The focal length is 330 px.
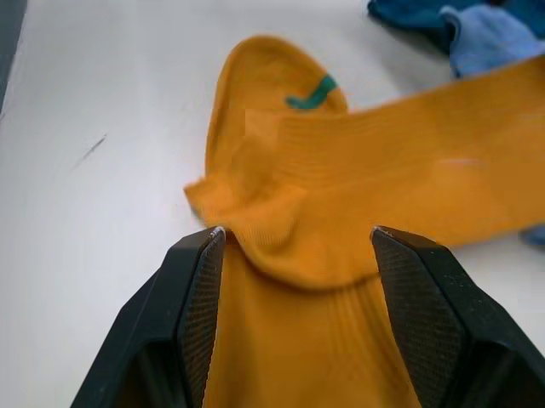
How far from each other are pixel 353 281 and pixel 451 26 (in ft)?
0.69

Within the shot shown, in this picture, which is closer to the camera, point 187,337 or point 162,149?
point 187,337

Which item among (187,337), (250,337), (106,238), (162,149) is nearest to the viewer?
(187,337)

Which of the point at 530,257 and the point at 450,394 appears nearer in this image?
the point at 450,394

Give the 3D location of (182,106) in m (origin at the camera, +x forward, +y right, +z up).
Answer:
(0.174, -0.047, 0.052)

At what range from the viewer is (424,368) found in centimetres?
7.1

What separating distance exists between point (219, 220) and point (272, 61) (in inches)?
3.59

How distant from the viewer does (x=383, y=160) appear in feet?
0.53

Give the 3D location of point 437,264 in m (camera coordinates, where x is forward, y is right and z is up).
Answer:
(0.072, 0.036, -0.013)

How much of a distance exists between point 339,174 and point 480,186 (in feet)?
0.22

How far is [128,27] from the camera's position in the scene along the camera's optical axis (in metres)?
0.20

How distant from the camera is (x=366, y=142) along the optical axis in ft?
0.54

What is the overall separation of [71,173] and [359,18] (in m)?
0.22

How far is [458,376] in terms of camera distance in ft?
0.20

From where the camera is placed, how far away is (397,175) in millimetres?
160

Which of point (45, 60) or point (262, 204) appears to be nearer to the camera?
point (262, 204)

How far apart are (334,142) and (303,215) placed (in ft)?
0.15

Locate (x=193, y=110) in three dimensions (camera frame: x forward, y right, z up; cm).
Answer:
(17.3, -4.1, 5.0)

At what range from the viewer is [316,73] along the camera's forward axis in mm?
180

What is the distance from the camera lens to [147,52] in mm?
193

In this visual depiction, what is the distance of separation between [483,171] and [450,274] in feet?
0.39

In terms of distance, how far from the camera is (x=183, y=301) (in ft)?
0.21

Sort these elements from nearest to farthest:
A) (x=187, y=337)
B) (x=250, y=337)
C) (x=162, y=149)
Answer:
(x=187, y=337) < (x=250, y=337) < (x=162, y=149)
